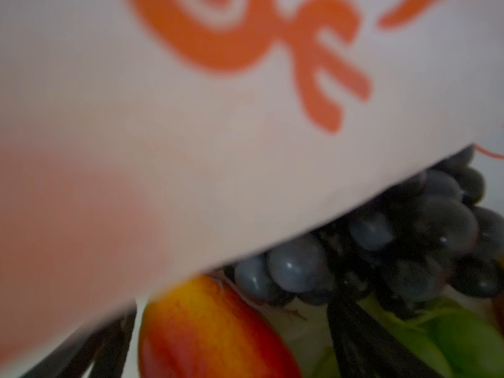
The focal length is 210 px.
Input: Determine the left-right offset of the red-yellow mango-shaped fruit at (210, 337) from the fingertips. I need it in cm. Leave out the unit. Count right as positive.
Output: -0.8
